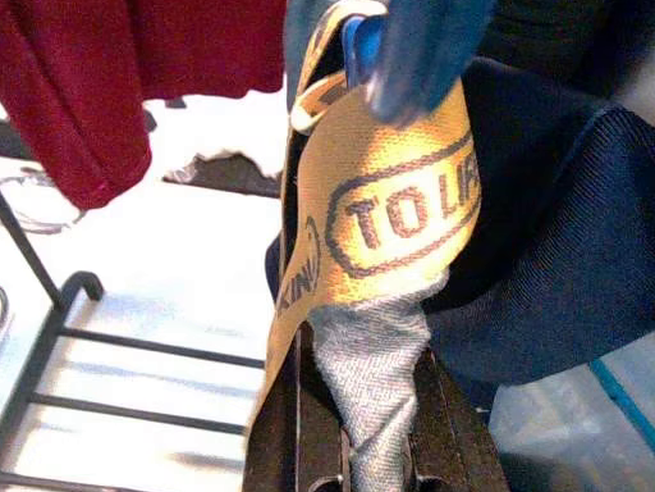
distance from camera to the spot at pixel (x=381, y=165):
6.6 cm
viewer distance to the spot at pixel (x=609, y=456):
26.9 cm
the spot at pixel (x=205, y=154) camera depth:
105.6 cm
